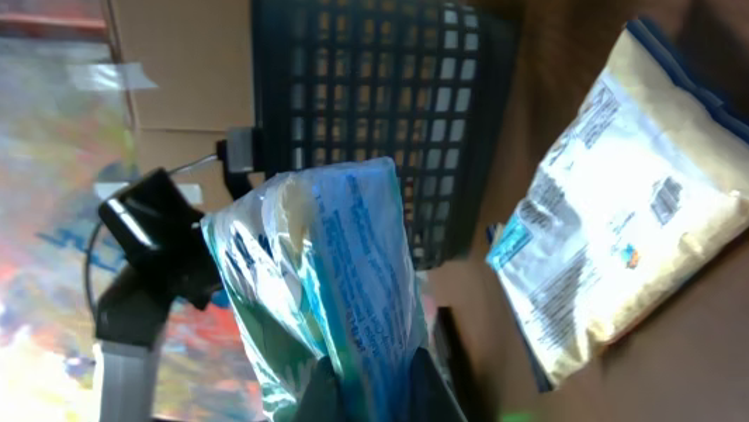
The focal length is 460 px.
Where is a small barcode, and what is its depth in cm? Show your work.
Pixel: (666, 201)
Edges: (659, 223), (673, 180)
Size in pixels = √((673 - 659)² + (223 - 180)²) = 45 px
True size ≈ 2.2 cm
Distance = focal length × true size / size in pixels = 460 × 2.2 / 45 = 22.5 cm
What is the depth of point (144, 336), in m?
0.44
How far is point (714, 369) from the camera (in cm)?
23.1
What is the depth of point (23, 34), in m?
0.81
